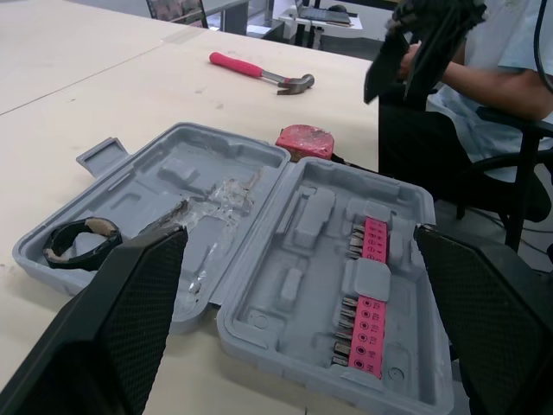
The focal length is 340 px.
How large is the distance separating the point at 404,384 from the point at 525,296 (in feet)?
0.43

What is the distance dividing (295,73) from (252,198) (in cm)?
38.5

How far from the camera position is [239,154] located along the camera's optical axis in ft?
1.07

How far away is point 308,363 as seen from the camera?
166 mm

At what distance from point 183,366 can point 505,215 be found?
1.09 metres

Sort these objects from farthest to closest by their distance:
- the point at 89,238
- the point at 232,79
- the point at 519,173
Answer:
the point at 519,173, the point at 232,79, the point at 89,238

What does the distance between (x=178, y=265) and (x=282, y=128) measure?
338mm

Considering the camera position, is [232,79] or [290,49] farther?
[290,49]

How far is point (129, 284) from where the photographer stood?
0.07 metres

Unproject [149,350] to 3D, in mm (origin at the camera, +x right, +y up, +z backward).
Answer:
(-28, -31, -75)

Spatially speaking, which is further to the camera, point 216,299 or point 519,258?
point 216,299

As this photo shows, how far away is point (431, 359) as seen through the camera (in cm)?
17.5

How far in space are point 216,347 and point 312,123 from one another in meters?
0.32

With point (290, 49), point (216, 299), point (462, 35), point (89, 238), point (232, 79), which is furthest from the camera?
point (290, 49)

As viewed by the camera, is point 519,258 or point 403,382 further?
point 403,382

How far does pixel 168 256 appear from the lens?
8.7 centimetres

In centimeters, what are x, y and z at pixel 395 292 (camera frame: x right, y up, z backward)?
(7.7, -5.4, -21.7)

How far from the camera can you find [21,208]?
25.2 cm

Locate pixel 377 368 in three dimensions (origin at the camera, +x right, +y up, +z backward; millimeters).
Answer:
(50, -79, -166)

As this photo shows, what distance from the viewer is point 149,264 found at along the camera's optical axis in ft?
0.24

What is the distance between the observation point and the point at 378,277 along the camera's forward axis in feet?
0.69

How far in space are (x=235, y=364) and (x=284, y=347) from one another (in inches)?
1.09

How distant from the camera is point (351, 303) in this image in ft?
0.66
